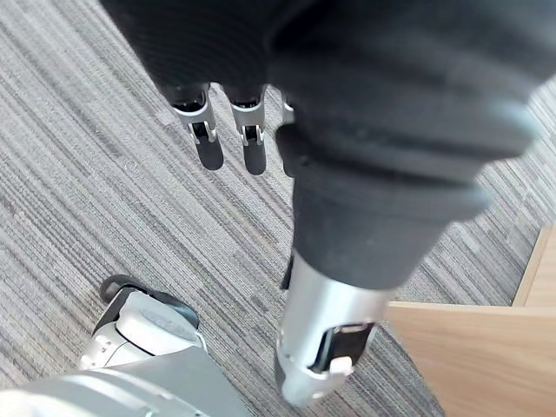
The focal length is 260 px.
Under 90 cm from the camera, the light-wood panel at pixel <469, 356>? Return a boolean.
true
Measure the point at <528, 41> to the carpet at pixel <78, 173>, straight line. Tell me briefly.
About 65.4 cm, straight-line.
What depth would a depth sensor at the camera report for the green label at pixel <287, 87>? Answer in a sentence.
I can't find the green label in this picture.
Please report how much more distance separates the camera from the point at <391, 374> than from the point at <253, 364>. Tell me briefly.
10.1 cm.
Can the camera see the can right now? Return a boolean.
false
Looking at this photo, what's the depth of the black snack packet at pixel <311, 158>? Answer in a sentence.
I can't tell, because I don't see any black snack packet.
